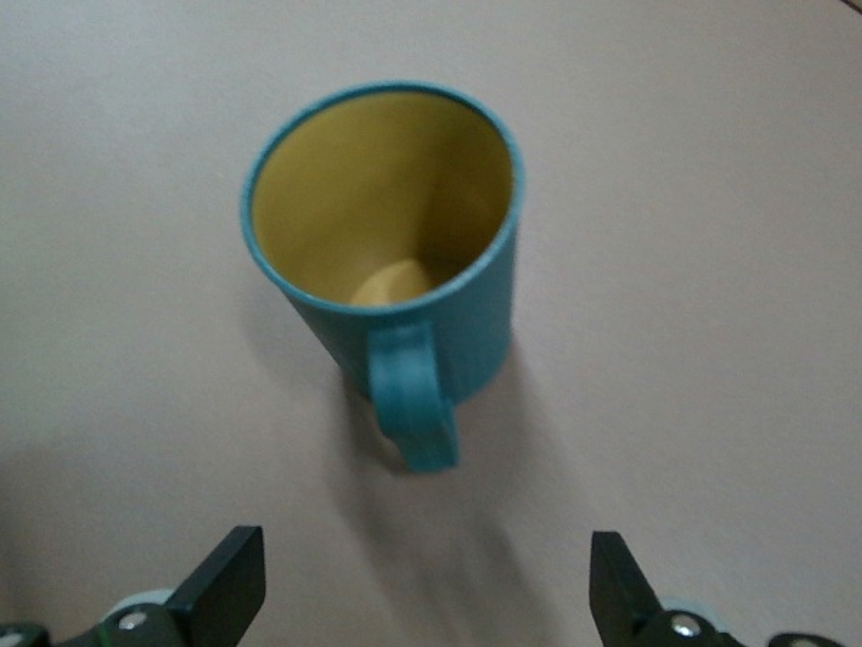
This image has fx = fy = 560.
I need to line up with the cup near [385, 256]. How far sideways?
left: 2.4 cm

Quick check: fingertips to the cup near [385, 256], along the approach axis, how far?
9.0 cm

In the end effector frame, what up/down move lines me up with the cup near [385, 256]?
up: 9.6 cm

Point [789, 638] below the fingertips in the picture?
yes

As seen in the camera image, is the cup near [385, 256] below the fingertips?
no

